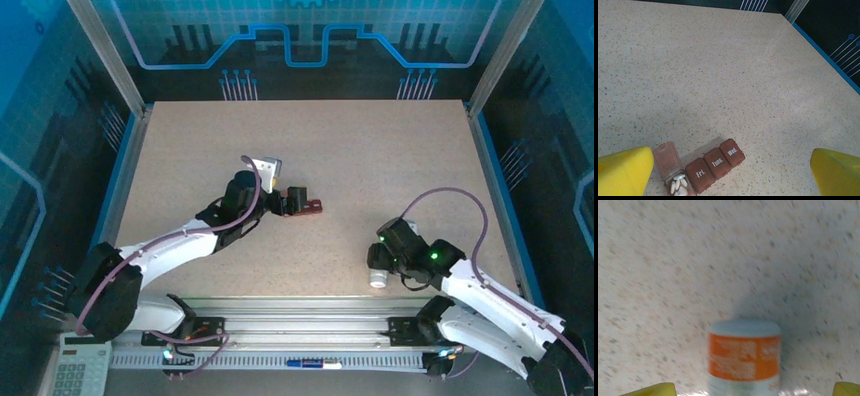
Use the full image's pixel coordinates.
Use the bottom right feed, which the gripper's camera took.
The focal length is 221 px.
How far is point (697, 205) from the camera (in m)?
0.160
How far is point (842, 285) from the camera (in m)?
0.145
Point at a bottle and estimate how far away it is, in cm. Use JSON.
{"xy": [744, 383], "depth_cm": 11.7}
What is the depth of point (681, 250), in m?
0.164
